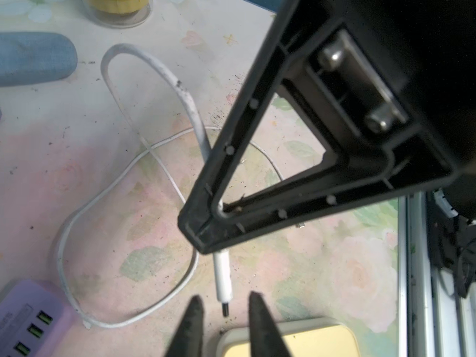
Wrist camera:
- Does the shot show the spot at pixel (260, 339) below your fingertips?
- Yes
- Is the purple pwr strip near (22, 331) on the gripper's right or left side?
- Left
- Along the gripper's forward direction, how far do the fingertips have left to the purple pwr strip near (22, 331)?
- 4.8 cm
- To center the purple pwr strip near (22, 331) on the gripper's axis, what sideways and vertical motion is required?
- Left: 15.8 cm, then down: 10.6 cm
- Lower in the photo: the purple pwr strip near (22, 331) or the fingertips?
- The purple pwr strip near (22, 331)
